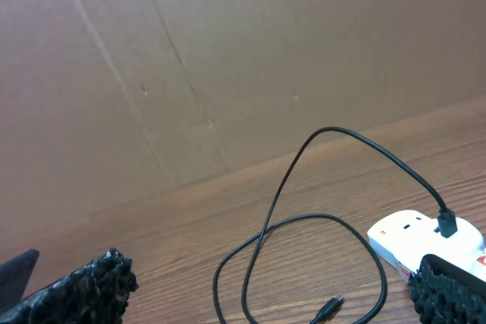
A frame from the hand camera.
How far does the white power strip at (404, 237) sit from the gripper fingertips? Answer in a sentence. Measured from the fingertips, the white power strip at (404, 237) is 23.6 centimetres away.
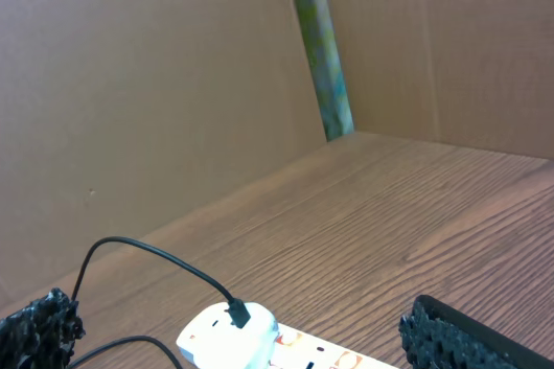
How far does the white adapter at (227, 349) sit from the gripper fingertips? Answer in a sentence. Measured from the fingertips, the white adapter at (227, 349) is 19.3 centimetres away.
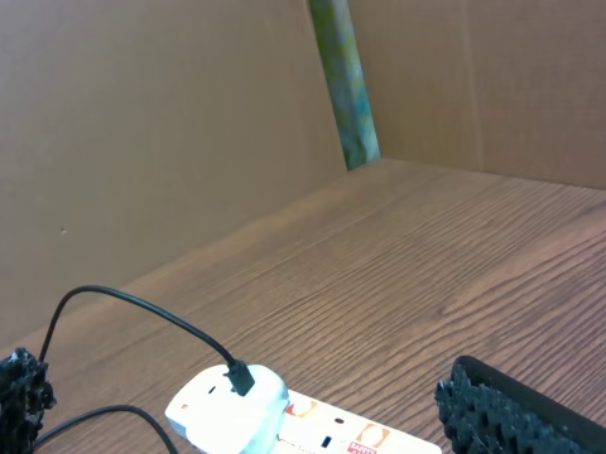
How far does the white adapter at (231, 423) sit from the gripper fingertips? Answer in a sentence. Measured from the fingertips, the white adapter at (231, 423) is 19.1 centimetres away.
